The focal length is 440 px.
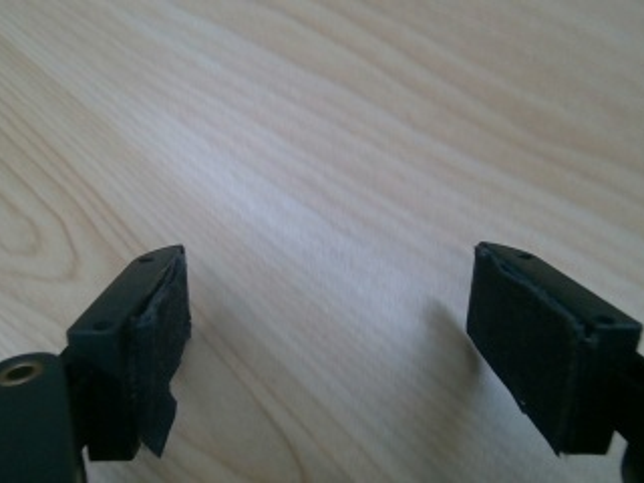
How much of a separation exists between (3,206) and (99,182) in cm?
2.7

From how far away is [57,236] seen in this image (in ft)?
0.377

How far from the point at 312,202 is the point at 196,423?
0.065 m

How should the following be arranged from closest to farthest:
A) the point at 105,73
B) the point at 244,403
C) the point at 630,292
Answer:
the point at 244,403 < the point at 630,292 < the point at 105,73

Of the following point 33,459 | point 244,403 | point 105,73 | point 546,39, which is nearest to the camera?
point 33,459

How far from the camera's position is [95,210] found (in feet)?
0.391

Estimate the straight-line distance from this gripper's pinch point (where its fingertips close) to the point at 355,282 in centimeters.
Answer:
0.9

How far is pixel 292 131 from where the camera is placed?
5.39 inches

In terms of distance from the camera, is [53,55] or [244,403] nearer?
[244,403]

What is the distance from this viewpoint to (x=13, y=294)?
10.6cm

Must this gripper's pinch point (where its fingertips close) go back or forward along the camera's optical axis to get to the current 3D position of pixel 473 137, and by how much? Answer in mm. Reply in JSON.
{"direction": "forward", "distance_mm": 28}

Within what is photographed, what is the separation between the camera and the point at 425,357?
0.109 metres

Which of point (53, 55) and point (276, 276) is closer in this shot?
point (276, 276)

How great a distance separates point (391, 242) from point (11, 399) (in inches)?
3.65

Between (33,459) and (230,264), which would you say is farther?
(230,264)

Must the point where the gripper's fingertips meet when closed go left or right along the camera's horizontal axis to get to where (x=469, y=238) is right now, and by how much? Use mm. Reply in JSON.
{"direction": "right", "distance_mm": 40}

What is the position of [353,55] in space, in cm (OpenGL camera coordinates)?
(1.1, 6.6, -15.5)

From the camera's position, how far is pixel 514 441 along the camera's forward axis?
102 mm

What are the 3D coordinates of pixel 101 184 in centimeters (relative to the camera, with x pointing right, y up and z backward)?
(-6.4, 1.7, -12.3)

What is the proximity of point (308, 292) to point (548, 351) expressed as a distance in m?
0.058

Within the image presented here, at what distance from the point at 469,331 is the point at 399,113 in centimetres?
7.2

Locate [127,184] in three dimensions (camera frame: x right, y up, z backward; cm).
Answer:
(-5.7, 1.7, -12.4)

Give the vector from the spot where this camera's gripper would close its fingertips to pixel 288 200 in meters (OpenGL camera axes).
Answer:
(-0.011, 0.018, -0.013)

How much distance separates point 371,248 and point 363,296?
0.014 m

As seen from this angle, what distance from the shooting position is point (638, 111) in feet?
0.495

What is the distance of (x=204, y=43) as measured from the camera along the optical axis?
6.02 inches

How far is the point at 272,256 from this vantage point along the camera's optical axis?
0.384 ft
